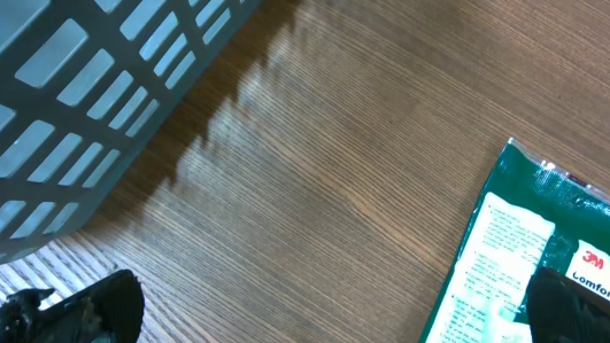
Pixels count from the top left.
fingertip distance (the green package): 226 millimetres
